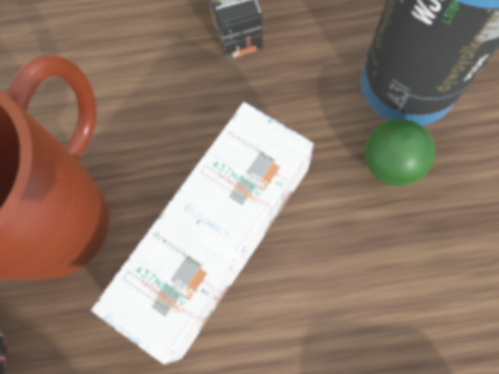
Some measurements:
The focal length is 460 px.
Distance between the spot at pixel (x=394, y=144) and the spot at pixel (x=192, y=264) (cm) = 12.6
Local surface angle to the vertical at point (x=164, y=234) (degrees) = 90
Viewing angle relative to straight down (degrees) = 17
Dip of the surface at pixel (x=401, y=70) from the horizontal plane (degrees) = 90
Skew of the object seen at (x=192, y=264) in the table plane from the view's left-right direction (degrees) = 56
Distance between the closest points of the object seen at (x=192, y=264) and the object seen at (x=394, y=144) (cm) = 3.3
